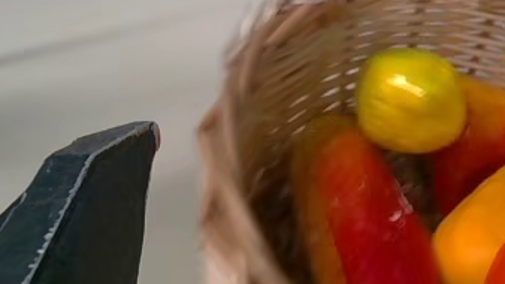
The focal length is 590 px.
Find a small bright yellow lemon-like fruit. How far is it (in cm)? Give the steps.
Pixel: (413, 99)
Edges: (357, 100), (466, 100)
Size in the image = 466 − 357 = 109 px
Actual size ≈ 4.7 cm
Depth = focal length × actual size ÷ size in the image = 590 × 4.7 ÷ 109 = 25.4 cm
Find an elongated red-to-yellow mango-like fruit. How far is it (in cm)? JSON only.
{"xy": [357, 227], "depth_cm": 21.7}
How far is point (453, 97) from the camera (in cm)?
25.4
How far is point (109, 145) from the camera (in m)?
0.081
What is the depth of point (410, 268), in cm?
21.3
